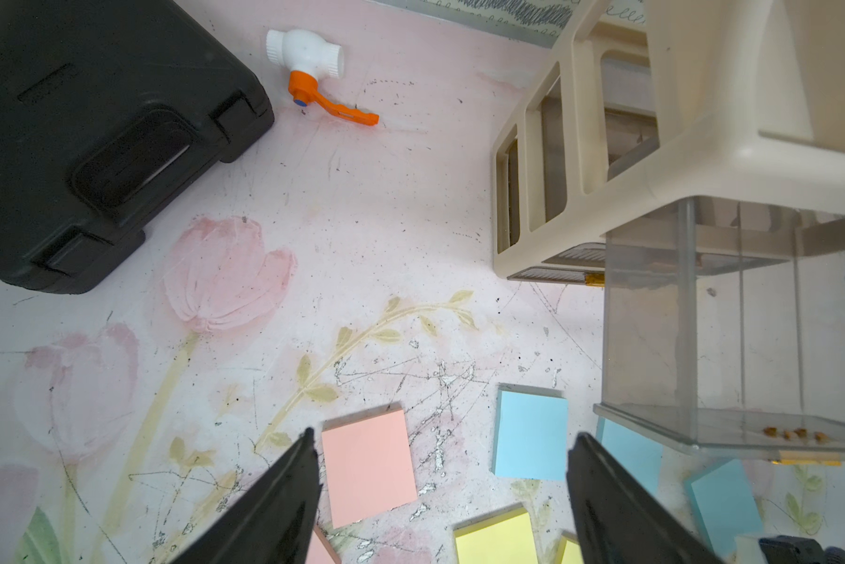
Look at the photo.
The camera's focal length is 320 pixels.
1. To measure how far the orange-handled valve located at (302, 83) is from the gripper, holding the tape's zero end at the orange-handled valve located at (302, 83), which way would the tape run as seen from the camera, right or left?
right
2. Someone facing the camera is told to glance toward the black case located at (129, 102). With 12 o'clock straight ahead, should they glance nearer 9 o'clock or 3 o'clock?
3 o'clock
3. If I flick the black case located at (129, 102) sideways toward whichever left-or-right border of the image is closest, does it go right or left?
left
